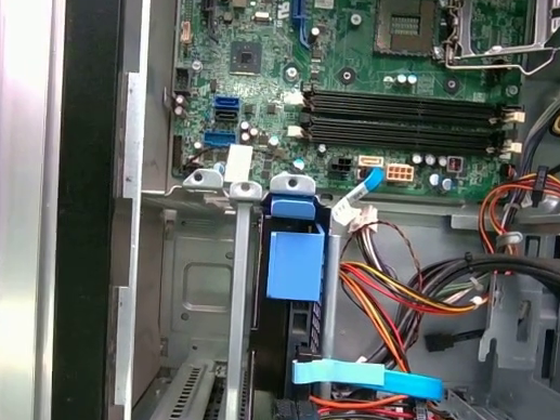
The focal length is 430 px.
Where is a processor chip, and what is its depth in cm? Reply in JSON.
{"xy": [404, 25], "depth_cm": 30.7}
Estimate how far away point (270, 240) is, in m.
0.169
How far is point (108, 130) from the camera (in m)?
0.148
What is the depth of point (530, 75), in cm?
31.9
